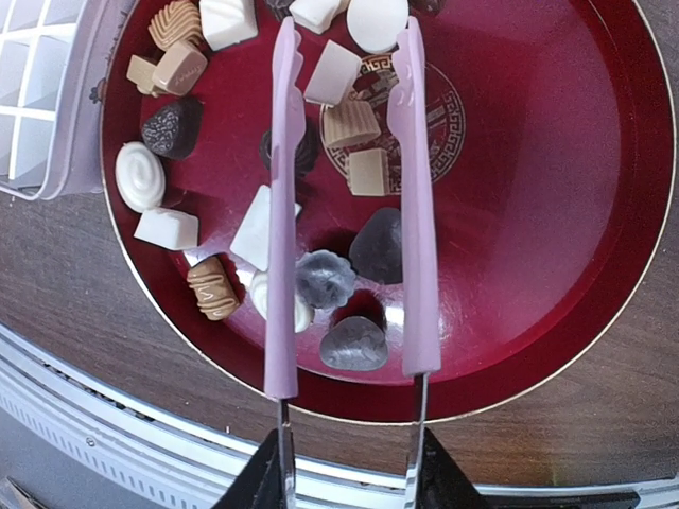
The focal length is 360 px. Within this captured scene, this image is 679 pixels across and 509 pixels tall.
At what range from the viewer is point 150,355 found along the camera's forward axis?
0.21 meters

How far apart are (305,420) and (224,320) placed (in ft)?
0.27

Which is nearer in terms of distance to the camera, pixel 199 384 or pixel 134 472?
pixel 199 384

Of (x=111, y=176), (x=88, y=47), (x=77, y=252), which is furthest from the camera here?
(x=77, y=252)

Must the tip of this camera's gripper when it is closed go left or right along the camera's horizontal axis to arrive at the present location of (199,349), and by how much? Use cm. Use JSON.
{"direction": "left", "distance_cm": 7.7}

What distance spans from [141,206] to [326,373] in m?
0.14

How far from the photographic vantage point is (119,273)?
19.9 cm

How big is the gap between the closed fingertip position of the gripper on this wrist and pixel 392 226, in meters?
0.09

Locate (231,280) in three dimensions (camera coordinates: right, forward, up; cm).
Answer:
(-6.1, 18.8, -1.5)

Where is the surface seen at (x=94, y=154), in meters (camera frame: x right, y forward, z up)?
(-0.135, 0.158, 0.053)

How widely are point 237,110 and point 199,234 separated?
6.9 cm

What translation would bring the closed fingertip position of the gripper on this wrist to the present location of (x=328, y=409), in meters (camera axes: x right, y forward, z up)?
(-0.010, 0.085, -0.028)

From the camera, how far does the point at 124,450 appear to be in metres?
0.23

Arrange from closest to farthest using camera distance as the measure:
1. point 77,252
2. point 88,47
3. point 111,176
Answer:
point 88,47 < point 111,176 < point 77,252

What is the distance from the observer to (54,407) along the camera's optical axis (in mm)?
239

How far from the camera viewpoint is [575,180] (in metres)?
0.16

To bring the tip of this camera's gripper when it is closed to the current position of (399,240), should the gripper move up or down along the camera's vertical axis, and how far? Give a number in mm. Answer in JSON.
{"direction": "up", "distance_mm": 60}

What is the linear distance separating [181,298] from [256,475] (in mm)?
136

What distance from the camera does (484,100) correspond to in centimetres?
15.6

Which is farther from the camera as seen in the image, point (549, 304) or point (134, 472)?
point (134, 472)

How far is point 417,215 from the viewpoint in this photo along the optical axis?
8.3 centimetres

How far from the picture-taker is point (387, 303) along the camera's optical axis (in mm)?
183

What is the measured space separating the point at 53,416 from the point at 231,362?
0.816 ft

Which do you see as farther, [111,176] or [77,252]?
[77,252]

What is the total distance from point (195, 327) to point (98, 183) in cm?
10.2

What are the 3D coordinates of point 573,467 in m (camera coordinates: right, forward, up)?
(0.174, 0.202, -0.164)

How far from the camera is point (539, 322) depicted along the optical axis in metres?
0.18
